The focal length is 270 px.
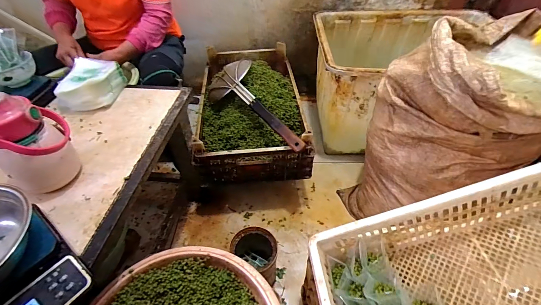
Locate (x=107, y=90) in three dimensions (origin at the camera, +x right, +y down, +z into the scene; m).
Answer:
(-0.436, -0.165, 0.719)

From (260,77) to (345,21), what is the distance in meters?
0.546

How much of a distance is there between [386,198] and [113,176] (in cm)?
75.5

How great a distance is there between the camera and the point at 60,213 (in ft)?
1.611

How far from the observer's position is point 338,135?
1125mm

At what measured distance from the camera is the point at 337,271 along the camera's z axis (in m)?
0.613

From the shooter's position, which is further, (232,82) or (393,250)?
(232,82)

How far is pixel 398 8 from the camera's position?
4.025ft

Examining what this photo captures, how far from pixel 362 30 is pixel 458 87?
32.39 inches

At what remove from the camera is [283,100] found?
39.74 inches

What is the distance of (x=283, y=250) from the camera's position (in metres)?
0.909

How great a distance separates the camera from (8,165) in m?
0.459

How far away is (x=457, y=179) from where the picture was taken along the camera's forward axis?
27.82 inches

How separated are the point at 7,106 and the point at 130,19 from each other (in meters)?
0.734

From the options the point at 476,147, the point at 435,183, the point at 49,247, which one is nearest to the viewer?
the point at 49,247

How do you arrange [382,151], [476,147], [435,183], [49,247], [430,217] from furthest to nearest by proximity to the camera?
[382,151], [435,183], [476,147], [430,217], [49,247]

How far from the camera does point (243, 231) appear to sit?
0.766m

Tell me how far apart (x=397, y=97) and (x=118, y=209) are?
2.290ft

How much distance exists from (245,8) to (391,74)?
834mm

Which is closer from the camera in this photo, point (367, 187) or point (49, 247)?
point (49, 247)

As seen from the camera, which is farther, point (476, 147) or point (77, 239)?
point (476, 147)

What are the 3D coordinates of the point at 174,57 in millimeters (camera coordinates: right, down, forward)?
(-360, -354, 1010)

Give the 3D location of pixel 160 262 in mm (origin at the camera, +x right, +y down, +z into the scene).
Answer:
(-229, 228, 562)
